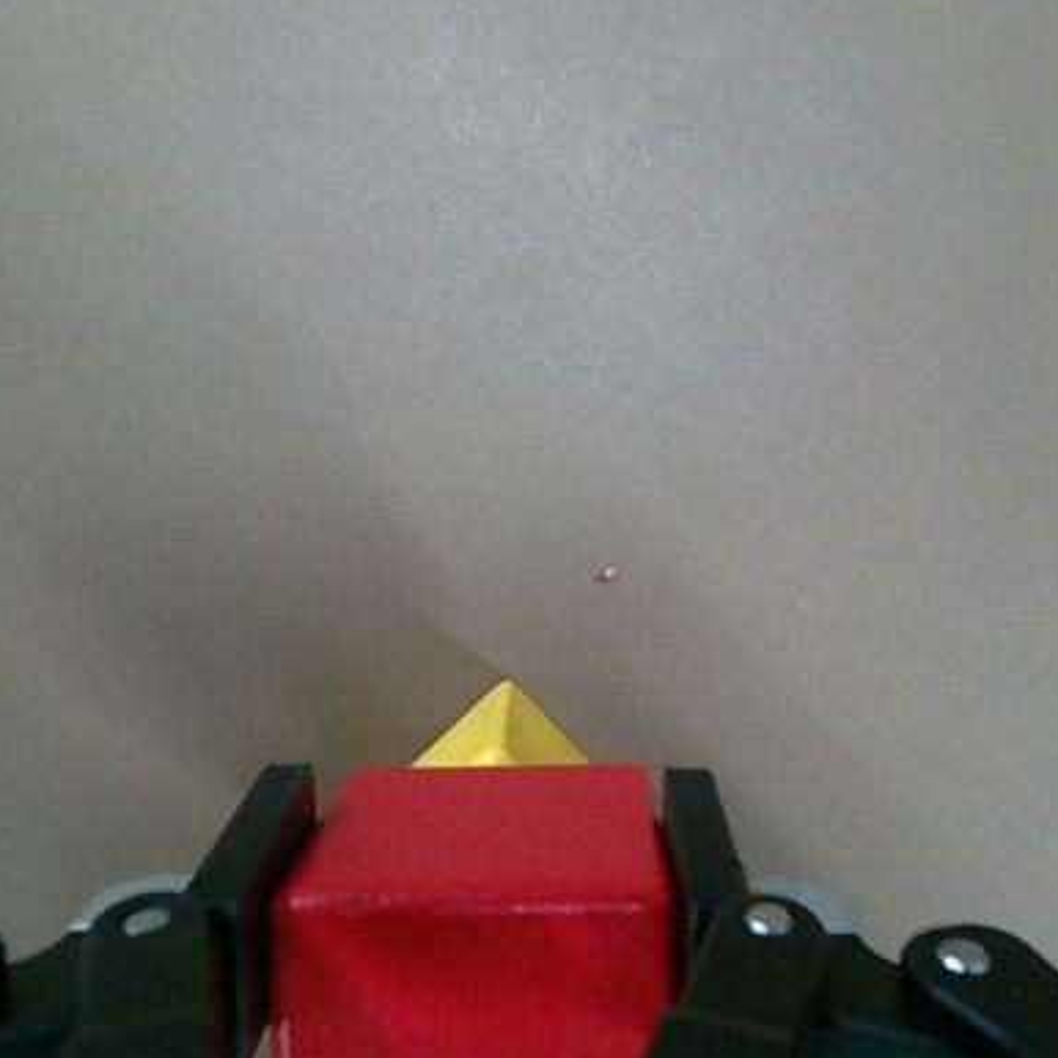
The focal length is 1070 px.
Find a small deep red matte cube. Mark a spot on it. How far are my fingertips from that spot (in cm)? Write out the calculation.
Where the fingertips would meet: at (485, 823), depth ≈ 16.4 cm
Small deep red matte cube: at (474, 916), depth ≈ 12.4 cm
Forward = object depth − fingertip depth = 12.4 − 16.4 = -4.0 cm
Right of the fingertips ≈ 0.1 cm
Down from the fingertips ≈ -0.4 cm
Total distance = √(forward² + right² + down²) = √((-4.0)² + 0.1² + (-0.4)²) = 4.0 cm
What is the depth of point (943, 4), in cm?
23.0
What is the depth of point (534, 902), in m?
0.124
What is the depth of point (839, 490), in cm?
23.1
